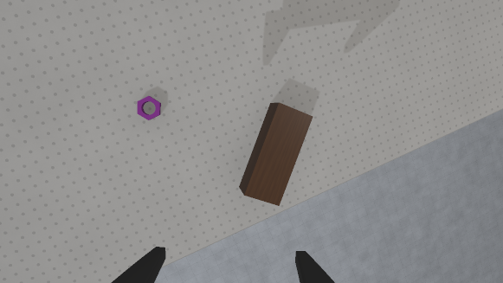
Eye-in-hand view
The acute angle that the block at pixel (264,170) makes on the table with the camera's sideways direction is 69°.
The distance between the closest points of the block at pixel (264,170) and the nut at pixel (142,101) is 0.098 m.
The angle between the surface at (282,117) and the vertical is 90°.
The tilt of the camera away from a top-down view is 15°.
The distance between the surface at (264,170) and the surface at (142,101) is 0.129 m.
